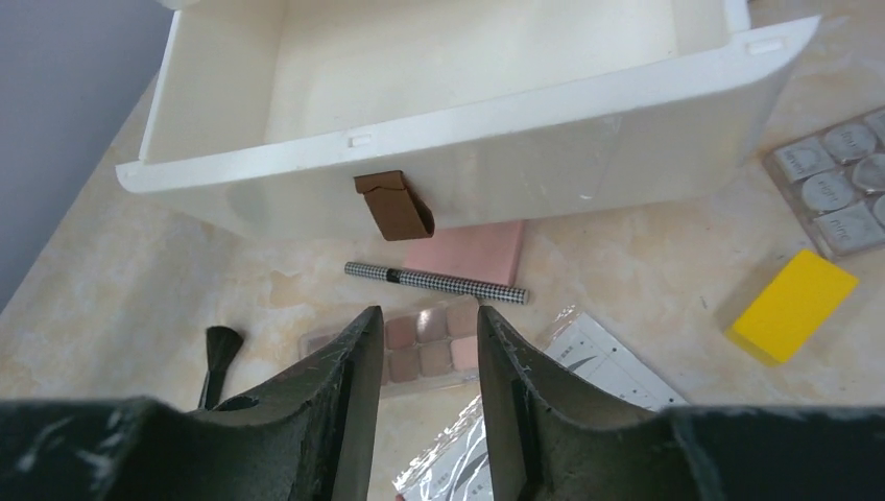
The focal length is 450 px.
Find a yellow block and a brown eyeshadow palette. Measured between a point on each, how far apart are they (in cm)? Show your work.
Yellow block: at (812, 286), depth ≈ 20.0 cm
Brown eyeshadow palette: at (431, 360), depth ≈ 28.3 cm
Difference across the image ≈ 18.1 cm
Depth difference = 28.3 - 20.0 = 8.3 cm
Straight-line distance = √(difference across the image² + depth difference²) = √(18.1² + 8.3²) = 19.9 cm
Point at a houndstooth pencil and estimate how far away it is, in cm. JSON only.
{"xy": [415, 279], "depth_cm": 29.9}
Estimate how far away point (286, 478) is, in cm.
5.3
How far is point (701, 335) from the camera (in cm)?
23.2
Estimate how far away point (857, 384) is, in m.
0.204
